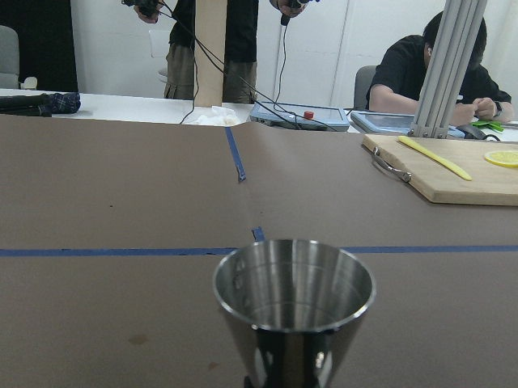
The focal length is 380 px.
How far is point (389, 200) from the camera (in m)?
0.464
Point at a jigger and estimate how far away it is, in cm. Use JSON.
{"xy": [295, 298], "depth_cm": 21.6}
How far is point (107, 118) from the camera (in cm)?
103.2
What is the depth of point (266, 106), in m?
1.218
